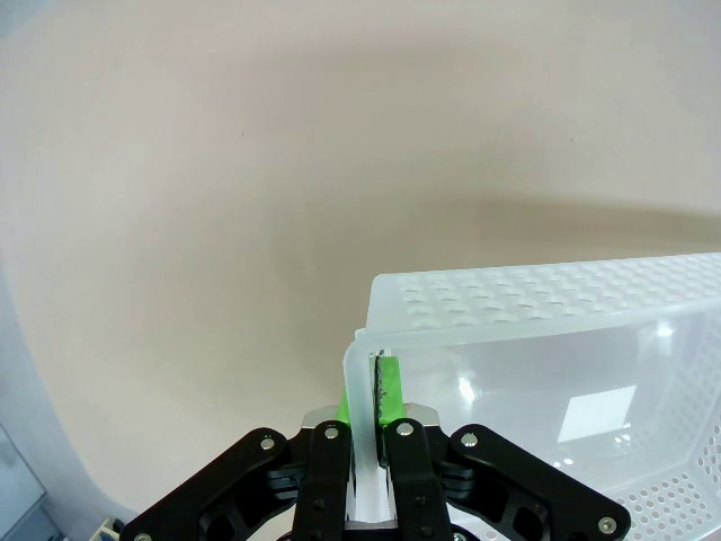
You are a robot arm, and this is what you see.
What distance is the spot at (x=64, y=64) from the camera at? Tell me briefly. Maybe 23.1 cm.
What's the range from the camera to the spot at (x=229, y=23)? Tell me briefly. The camera is 20.2 cm from the spot at (x=229, y=23).
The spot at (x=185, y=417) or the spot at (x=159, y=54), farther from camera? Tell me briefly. That would be the spot at (x=185, y=417).
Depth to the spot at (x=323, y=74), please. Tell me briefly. Close to 20.4 cm.
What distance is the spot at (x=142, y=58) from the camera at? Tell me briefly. I'd say 21.9 cm.
